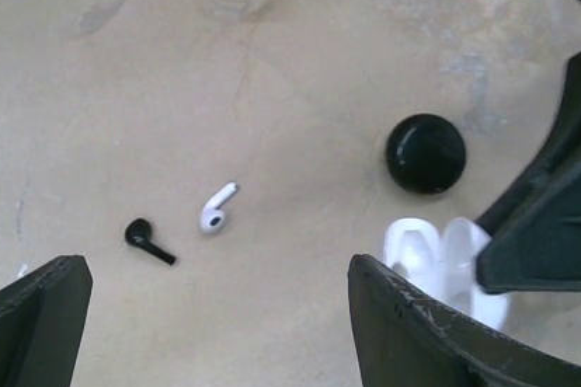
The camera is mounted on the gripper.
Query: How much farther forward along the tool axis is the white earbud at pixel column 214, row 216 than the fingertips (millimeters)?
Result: 106mm
